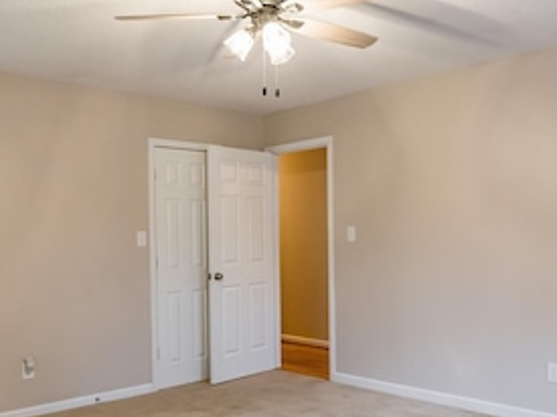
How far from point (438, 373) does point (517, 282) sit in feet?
3.06

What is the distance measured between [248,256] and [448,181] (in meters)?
2.03

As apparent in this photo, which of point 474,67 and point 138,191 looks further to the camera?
point 138,191

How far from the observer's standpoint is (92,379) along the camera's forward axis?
4.62 metres

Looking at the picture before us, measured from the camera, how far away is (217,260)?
529 centimetres

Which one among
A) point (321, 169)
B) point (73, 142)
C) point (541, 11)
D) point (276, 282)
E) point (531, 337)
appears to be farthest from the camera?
point (321, 169)

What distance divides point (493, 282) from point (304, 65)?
1976 mm

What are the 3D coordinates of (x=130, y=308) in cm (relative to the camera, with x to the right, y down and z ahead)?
(-119, 83, 488)

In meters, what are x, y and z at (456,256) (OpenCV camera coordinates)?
(1.30, 0.35, 4.27)

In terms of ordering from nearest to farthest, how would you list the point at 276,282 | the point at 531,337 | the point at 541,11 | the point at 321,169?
the point at 541,11 < the point at 531,337 < the point at 276,282 < the point at 321,169

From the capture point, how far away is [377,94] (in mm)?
4853

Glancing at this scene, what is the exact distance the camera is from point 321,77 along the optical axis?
15.0ft

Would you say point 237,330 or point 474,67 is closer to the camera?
point 474,67

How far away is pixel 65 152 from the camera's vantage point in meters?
4.64

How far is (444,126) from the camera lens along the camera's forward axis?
14.4 ft

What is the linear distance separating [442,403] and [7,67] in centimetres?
384

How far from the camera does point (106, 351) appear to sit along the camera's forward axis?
15.5ft

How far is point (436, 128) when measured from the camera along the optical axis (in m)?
4.44

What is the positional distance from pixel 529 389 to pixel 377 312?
4.42 feet

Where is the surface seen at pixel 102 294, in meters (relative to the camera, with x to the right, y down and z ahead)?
(-1.37, 0.69, 4.75)

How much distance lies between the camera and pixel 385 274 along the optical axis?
4737 millimetres

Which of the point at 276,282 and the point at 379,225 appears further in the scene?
the point at 276,282

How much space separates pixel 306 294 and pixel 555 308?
12.0ft
